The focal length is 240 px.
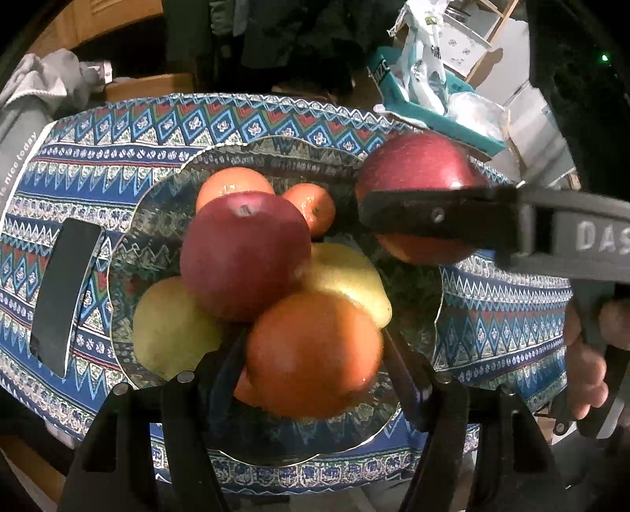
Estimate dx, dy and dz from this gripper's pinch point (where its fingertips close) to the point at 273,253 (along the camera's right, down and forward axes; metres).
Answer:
(-0.018, -0.040, -0.020)

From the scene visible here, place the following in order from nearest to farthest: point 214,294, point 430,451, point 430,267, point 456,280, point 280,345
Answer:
1. point 430,451
2. point 280,345
3. point 214,294
4. point 430,267
5. point 456,280

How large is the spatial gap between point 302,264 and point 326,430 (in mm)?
137

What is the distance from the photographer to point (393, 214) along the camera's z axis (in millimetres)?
86

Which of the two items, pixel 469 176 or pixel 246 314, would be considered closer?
pixel 469 176

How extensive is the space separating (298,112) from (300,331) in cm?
25.5

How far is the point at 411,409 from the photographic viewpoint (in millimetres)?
69

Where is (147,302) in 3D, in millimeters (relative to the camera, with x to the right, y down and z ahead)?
(-100, 22, 120)

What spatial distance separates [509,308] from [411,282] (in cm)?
22.2

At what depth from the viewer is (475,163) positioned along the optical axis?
0.28 metres

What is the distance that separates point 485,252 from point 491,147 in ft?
1.24

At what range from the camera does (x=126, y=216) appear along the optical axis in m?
0.19

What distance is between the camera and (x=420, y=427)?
63mm

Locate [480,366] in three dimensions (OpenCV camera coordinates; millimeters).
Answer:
(188, 114, 208)

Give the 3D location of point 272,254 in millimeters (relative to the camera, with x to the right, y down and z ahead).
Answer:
(-19, -5, 111)

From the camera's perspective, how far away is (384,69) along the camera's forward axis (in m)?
0.37

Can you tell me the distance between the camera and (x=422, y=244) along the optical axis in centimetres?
9.4

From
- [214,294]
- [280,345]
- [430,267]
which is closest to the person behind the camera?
[280,345]

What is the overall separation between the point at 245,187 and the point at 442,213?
0.13 meters

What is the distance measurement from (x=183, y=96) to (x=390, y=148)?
27.3 cm

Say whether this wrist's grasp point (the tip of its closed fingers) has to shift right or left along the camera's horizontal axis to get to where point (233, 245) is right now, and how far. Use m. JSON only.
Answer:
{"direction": "left", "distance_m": 0.036}

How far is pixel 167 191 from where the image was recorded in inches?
6.57

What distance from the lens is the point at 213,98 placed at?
0.22 m

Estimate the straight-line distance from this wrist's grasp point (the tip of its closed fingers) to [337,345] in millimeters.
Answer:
53

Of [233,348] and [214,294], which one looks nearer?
[233,348]

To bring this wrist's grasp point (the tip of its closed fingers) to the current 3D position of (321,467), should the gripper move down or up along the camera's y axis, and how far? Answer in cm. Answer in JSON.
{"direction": "down", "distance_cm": 12.5}

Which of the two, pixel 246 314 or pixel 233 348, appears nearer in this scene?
pixel 233 348
